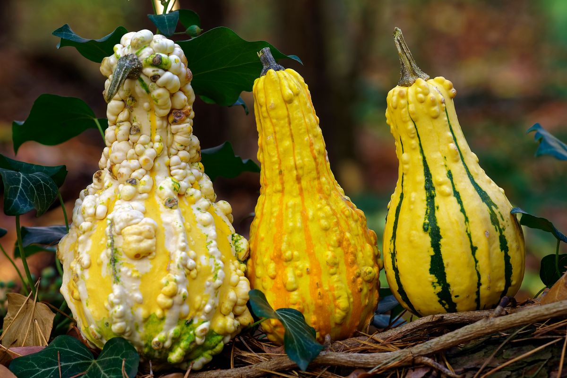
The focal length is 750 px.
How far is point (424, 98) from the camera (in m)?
0.39
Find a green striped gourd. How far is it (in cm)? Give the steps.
Position in the image: (444, 207)
Opposite edges: (396, 28), (467, 309)
Size in the image = √((467 - 396)² + (309 - 28)²) = 290 px
True size ≈ 15.0 cm
Depth = focal length · true size / size in the image = 750 · 15.0 / 290 = 38.8 cm
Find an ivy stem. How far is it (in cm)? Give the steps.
Position in the image: (23, 255)
Opposite edges: (16, 215), (34, 295)
Size in the image = √((34 - 16)² + (295 - 215)²) = 82 px
True size ≈ 4.6 cm
Depth = focal length · true size / size in the image = 750 · 4.6 / 82 = 42.1 cm
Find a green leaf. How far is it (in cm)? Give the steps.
Position in the image: (225, 64)
Opposite edges: (187, 64), (300, 62)
Size in the image = √((300 - 187)² + (64 - 62)²) = 113 px
True size ≈ 6.4 cm
Depth = focal length · true size / size in the image = 750 · 6.4 / 113 = 42.5 cm
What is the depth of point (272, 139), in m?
0.40
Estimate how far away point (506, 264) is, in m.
0.39
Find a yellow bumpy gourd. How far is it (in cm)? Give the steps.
Position in the image: (155, 220)
Opposite edges: (139, 32), (164, 361)
Size in the image = √((164 - 139)² + (361 - 32)²) = 330 px
True size ≈ 16.8 cm
Depth = focal length · true size / size in the image = 750 · 16.8 / 330 = 38.2 cm
